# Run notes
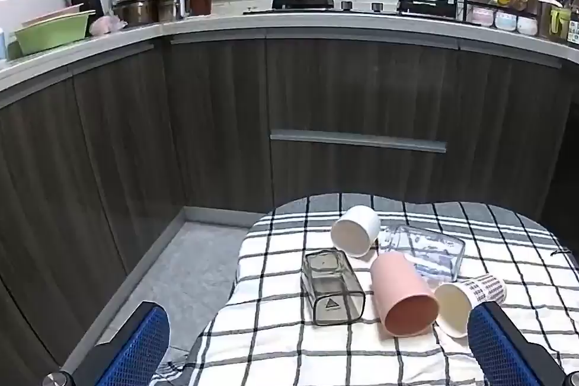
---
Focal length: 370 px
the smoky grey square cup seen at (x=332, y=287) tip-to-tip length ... 11 cm.
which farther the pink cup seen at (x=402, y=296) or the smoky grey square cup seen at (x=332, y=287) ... The smoky grey square cup.
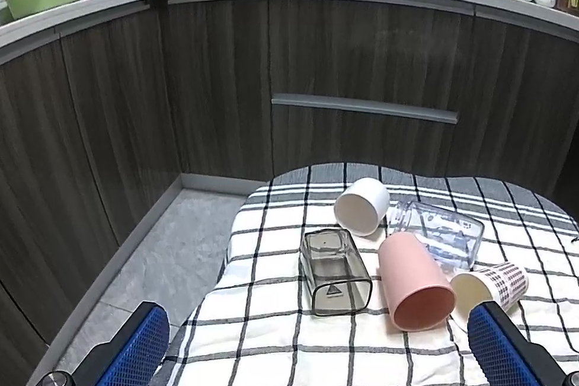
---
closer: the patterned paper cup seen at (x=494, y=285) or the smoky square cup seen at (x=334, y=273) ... The patterned paper cup.
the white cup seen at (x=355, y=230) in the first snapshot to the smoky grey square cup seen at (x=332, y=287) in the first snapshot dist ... 11 cm.
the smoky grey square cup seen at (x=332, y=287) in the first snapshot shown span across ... 7 cm.
